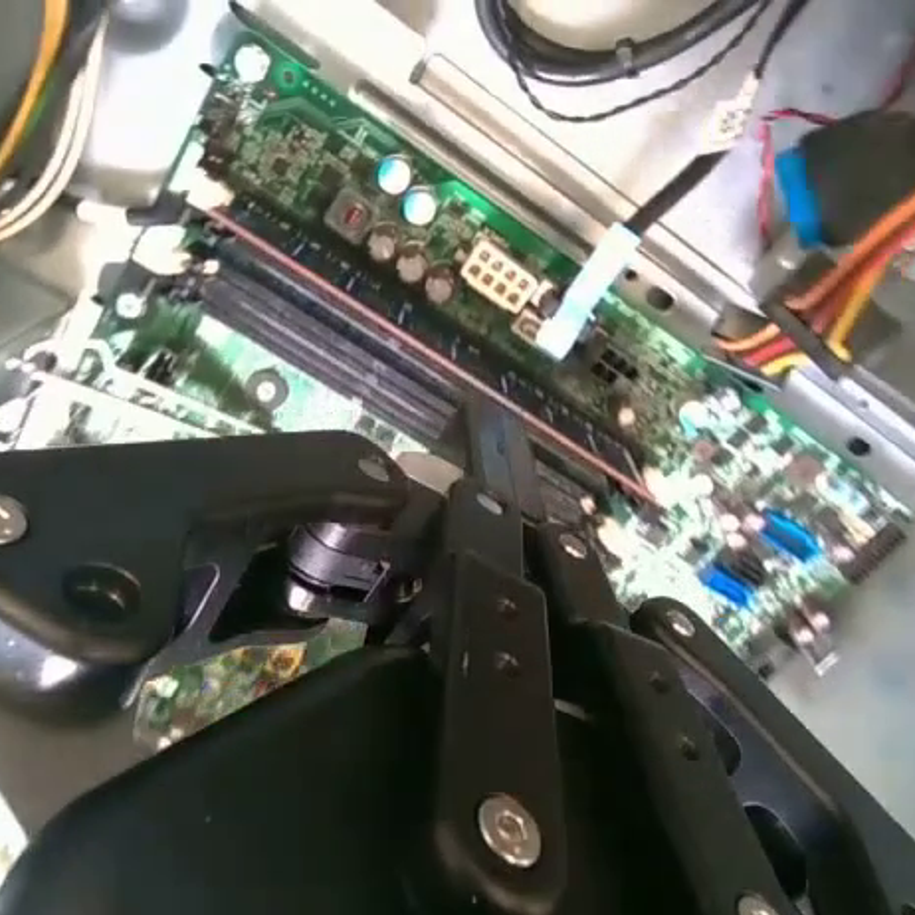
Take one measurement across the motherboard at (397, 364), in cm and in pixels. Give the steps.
True span ≈ 23.8 cm
Edge pixels: (146, 230), (834, 599)
Apparent span = √((834 − 146)² + (599 − 230)²) = 781 px
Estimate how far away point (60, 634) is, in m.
0.064
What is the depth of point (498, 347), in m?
0.221
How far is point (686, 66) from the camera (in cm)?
20.1
